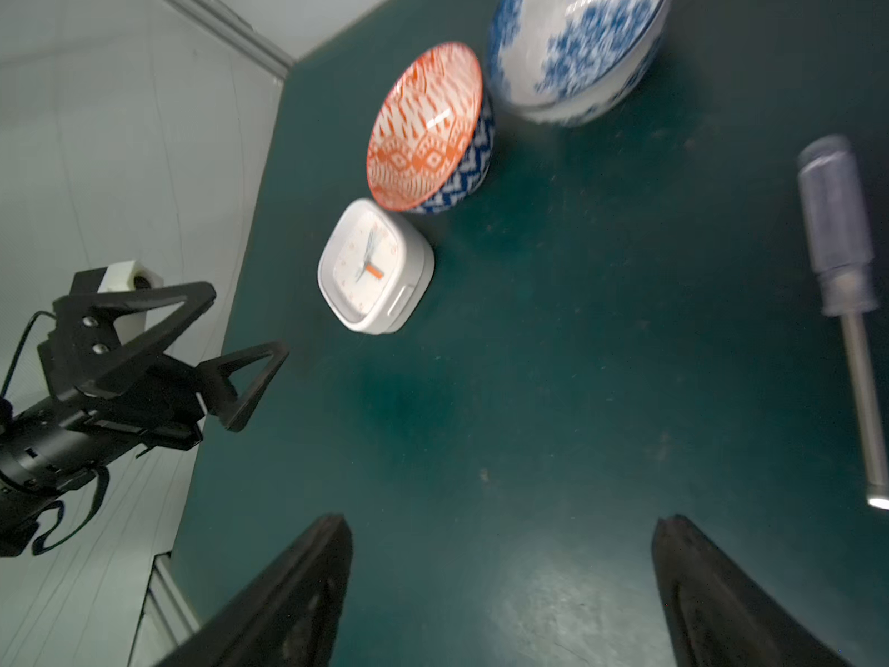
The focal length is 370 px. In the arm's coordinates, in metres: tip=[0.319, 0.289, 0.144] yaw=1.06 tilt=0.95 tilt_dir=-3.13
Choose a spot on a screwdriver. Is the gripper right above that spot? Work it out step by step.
Screwdriver: pixel (832, 193)
Spot straight below the gripper: (640, 502)
Error right in the picture ≈ 0.103 m
Error up in the picture ≈ 0.130 m
Picture right, in the arm's axes = (cos(yaw), sin(yaw)) = (cos(1.06), sin(1.06)) = (0.489, 0.872)
Picture up, in the arm's axes = (-sin(yaw), cos(yaw)) = (-0.872, 0.489)
Move = error right × picture right + error up × picture up = 0.103 × (0.489, 0.872) + 0.130 × (-0.872, 0.489) = (-0.063, 0.153) m
New position = tip + move = (0.319, 0.289) + (-0.063, 0.153) = (0.256, 0.442) m
Distance to move = √((-0.063)² + 0.153²) = 0.165 m
Lined up (within 0.02 m)? 0.165 ≥ 0.02, so no
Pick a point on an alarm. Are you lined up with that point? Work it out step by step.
Alarm: pixel (376, 262)
Spot straight below the gripper: (640, 502)
Error right in the picture ≈ -0.186 m
Error up in the picture ≈ 0.165 m
Picture right, in the arm's axes = (cos(yaw), sin(yaw)) = (cos(1.06), sin(1.06)) = (0.489, 0.872)
Picture up, in the arm's axes = (-sin(yaw), cos(yaw)) = (-0.872, 0.489)
Move = error right × picture right + error up × picture up = -0.186 × (0.489, 0.872) + 0.165 × (-0.872, 0.489) = (-0.235, -0.082) m
New position = tip + move = (0.319, 0.289) + (-0.235, -0.082) = (0.084, 0.207) m
Distance to move = √((-0.235)² + (-0.082)²) = 0.249 m
Lined up (within 0.02 m)? 0.249 ≥ 0.02, so no
